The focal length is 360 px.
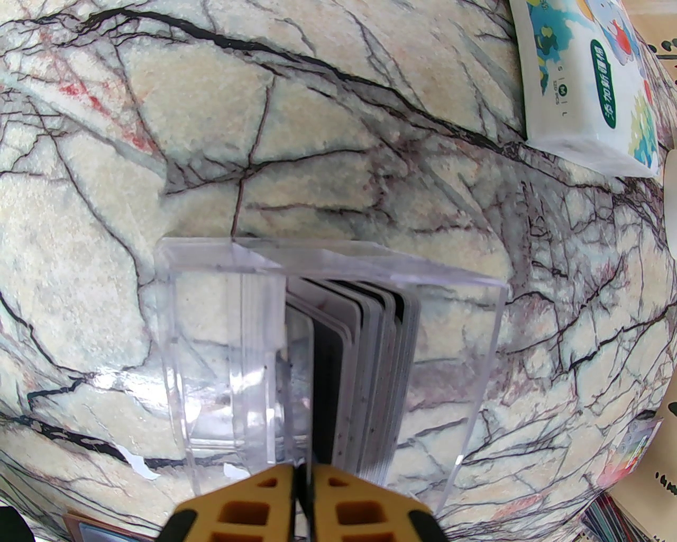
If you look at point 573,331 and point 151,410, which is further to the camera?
point 573,331

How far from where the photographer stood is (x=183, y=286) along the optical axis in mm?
146

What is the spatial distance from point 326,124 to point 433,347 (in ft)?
0.383

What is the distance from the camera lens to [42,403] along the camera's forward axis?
14.8cm

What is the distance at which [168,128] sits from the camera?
13.1 centimetres

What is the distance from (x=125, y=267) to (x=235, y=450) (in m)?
0.107

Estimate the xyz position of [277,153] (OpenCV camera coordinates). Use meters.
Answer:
(-0.012, -0.049, 0.140)

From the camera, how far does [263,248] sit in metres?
0.139

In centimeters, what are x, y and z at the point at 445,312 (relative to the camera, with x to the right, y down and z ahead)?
(6.8, 1.9, 16.4)

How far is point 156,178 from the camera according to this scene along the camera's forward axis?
0.444ft

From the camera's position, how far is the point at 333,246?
150 mm

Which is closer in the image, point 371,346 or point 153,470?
point 371,346

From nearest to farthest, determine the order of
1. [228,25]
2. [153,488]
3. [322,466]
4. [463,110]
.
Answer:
[322,466] < [228,25] < [463,110] < [153,488]

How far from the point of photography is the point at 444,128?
5.74 inches

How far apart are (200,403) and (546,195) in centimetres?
21.3

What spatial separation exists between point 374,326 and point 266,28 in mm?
131

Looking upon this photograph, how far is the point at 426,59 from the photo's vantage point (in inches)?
5.42
